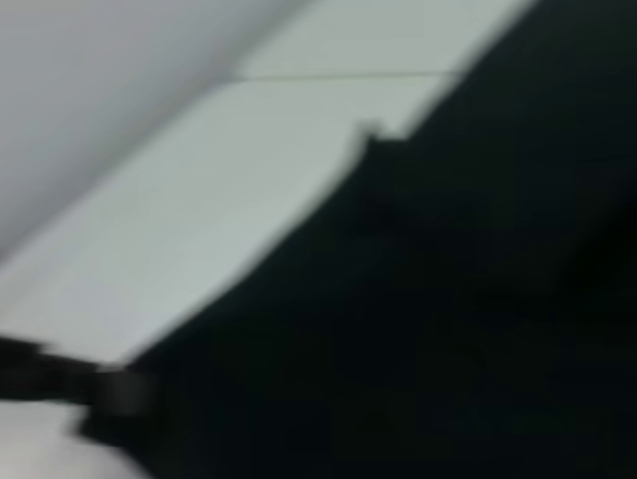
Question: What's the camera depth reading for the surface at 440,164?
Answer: From the lens, the surface at 440,164 is about 568 millimeters away.

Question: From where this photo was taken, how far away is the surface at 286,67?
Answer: The distance between the lens and the surface at 286,67 is 833 millimeters.

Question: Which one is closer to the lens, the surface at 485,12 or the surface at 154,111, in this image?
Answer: Between the surface at 485,12 and the surface at 154,111, the one closer to the camera is the surface at 485,12.

